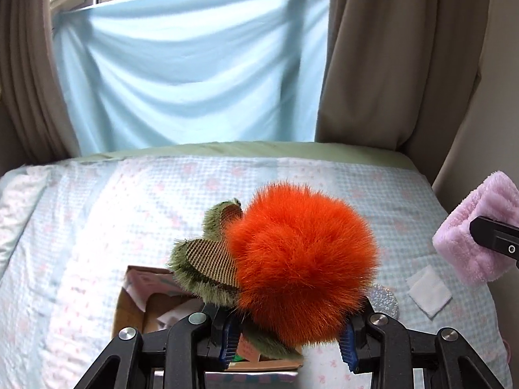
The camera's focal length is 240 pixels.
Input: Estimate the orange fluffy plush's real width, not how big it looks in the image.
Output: 5.6 cm
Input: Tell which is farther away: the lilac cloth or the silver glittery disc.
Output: The silver glittery disc
